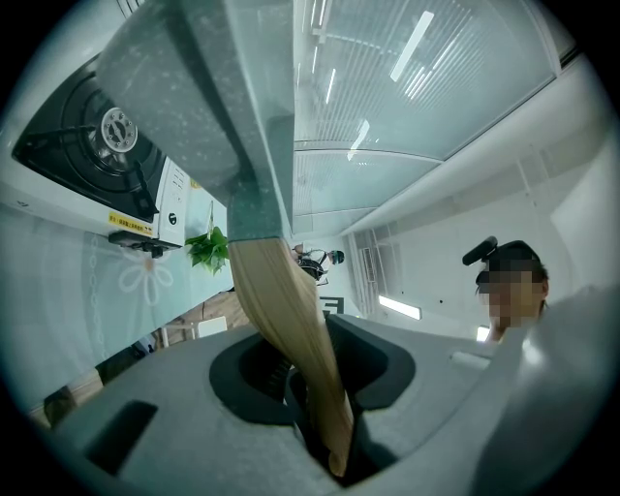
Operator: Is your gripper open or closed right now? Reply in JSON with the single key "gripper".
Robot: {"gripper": "closed"}
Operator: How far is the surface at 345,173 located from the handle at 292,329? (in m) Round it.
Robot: about 1.1 m
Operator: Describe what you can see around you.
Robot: I am in a bright indoor room with pale walls and strip lights, holding a wooden handle attached to a broad, grey-green flat piece. A gas stove with a black top sits on a light-coloured surface with a white flower pattern, near some green leaves. A person wearing a dark cap with a device on it is on the right, and someone else is visible farther back.
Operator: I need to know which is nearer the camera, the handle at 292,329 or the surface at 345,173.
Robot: the handle at 292,329
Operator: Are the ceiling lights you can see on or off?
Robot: The ceiling lights are on.
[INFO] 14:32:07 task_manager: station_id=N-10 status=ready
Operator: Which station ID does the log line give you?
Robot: The station ID is N-10.
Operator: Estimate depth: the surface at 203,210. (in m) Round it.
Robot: about 0.4 m
